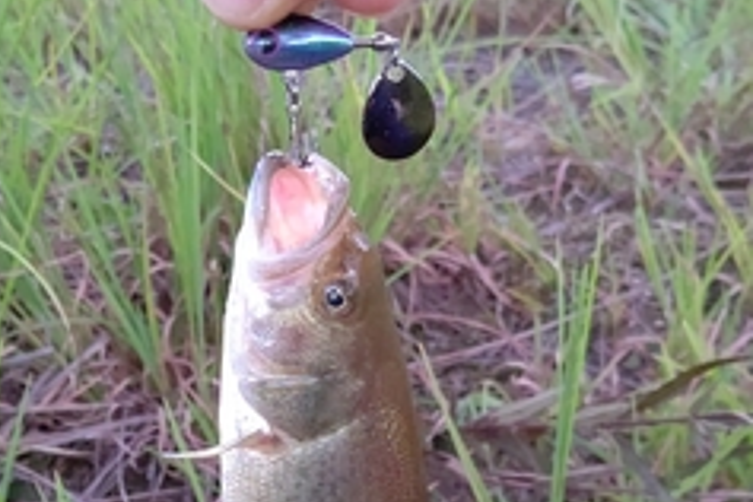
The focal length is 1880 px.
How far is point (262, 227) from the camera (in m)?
0.38
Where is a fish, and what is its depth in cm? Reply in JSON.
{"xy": [328, 459], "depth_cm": 38.3}
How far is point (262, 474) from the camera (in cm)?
38.2
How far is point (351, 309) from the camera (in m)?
0.38
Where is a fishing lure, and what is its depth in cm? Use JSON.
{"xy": [386, 96], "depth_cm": 36.6}
